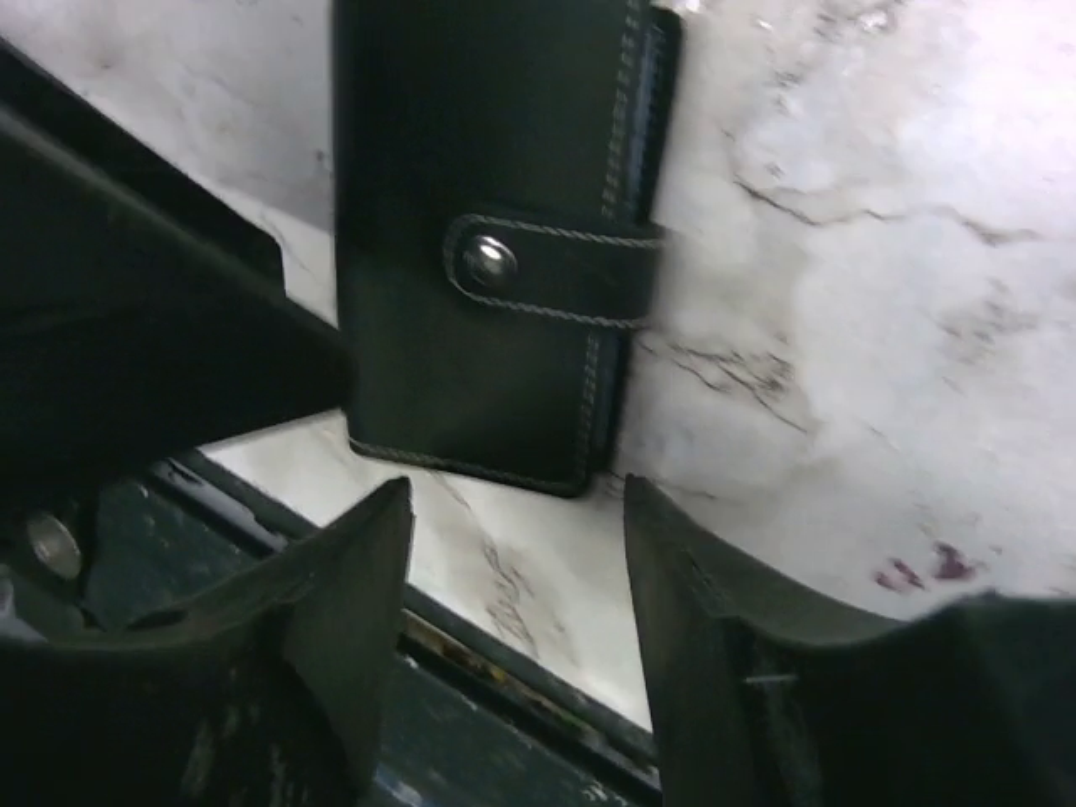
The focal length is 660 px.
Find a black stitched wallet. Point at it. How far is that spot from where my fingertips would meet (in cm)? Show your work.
Where the fingertips would meet: at (517, 494), depth ≈ 14.9 cm
Black stitched wallet: at (498, 126), depth ≈ 12.8 cm
Forward = object depth - fingertip depth = 12.8 - 14.9 = -2.1 cm
Right of the fingertips ≈ -0.3 cm
Down from the fingertips ≈ -7.4 cm
Total distance = √(forward² + right² + down²) = √((-2.1)² + (-0.3)² + (-7.4)²) = 7.7 cm
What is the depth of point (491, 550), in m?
0.19
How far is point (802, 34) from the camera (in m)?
0.12
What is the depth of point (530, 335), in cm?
14.1
